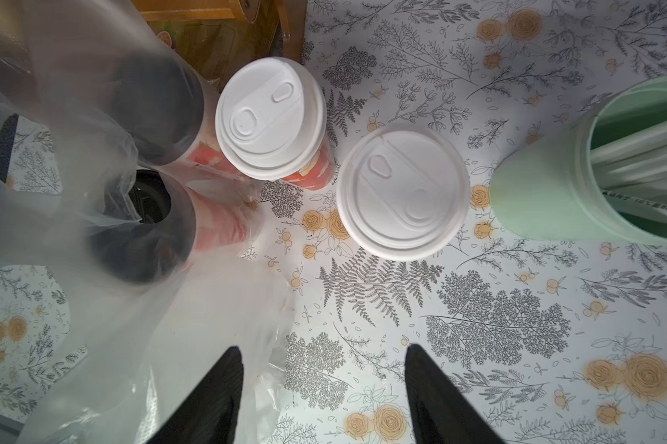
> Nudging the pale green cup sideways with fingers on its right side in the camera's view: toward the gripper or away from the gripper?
toward the gripper
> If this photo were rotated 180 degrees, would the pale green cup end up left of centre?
yes
